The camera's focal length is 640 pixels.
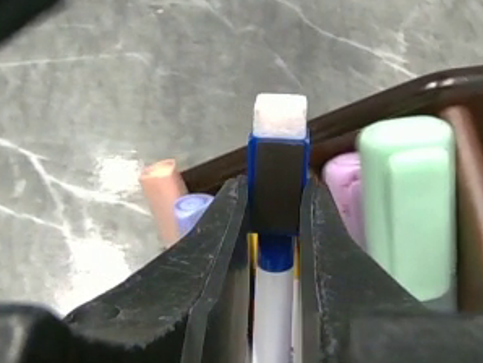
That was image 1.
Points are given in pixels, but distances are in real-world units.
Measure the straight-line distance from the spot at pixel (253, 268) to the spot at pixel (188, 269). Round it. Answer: 5 centimetres.
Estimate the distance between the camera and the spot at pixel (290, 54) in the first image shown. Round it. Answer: 34 centimetres.
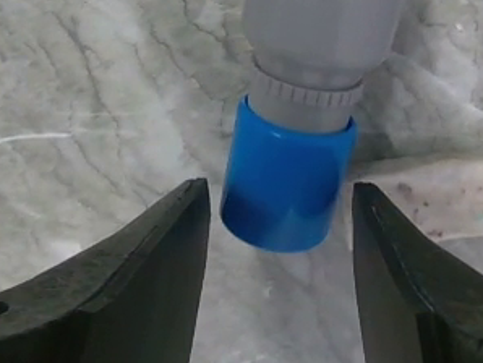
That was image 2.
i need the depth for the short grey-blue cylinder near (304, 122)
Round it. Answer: 14 centimetres.
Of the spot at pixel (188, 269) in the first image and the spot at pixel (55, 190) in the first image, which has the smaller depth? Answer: The spot at pixel (188, 269) in the first image.
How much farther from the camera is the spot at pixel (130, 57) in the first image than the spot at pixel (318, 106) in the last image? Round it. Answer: 21 centimetres.
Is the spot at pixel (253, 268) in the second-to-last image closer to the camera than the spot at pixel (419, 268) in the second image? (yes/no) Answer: No.
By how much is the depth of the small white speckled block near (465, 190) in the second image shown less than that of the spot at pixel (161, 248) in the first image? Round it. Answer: 14 centimetres.
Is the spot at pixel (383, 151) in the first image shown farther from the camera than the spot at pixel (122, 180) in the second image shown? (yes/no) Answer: No.
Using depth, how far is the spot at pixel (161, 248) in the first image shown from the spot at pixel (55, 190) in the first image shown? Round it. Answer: 6 centimetres.
